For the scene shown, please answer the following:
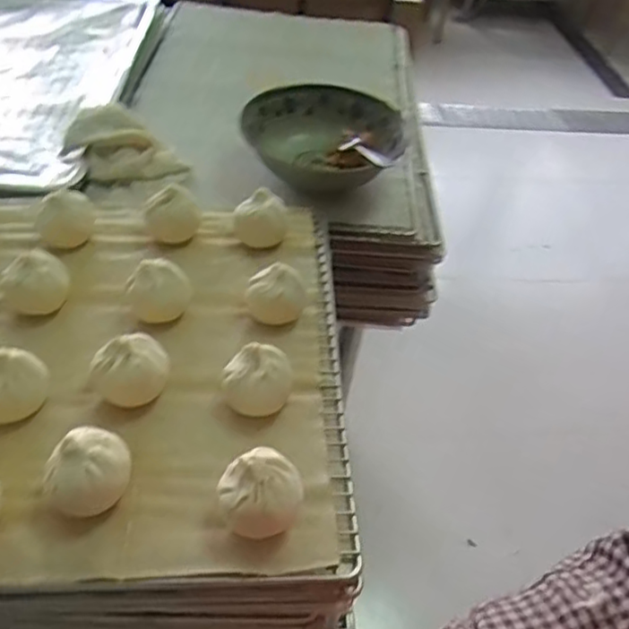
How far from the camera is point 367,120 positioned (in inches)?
30.72

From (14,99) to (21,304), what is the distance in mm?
469

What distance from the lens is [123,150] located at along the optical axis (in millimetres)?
722

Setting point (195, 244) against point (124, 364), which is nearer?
point (124, 364)

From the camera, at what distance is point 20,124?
31.21 inches

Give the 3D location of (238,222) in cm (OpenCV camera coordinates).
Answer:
(-7.4, -9.0, 61.7)

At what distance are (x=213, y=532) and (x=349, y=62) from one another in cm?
82.5

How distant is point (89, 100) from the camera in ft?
2.753

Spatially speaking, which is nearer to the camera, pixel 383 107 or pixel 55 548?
pixel 55 548

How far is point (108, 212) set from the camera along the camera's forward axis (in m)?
0.637

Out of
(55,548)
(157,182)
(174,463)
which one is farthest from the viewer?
(157,182)

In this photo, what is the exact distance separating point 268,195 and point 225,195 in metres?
0.164

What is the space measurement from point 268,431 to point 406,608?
3.311ft

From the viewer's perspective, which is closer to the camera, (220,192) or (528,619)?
(528,619)

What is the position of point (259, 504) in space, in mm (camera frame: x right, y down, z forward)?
(-33, 116, 380)

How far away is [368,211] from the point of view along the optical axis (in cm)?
74.6

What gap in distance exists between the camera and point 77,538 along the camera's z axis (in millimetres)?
391

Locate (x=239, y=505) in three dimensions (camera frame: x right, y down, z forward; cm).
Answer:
(-4.6, 11.7, 38.3)

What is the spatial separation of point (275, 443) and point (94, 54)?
73.5cm

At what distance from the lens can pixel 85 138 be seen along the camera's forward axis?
28.63 inches

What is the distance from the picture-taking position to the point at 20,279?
50.8cm

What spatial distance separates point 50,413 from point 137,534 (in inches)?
4.75

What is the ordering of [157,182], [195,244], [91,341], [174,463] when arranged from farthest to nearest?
[157,182] → [195,244] → [91,341] → [174,463]
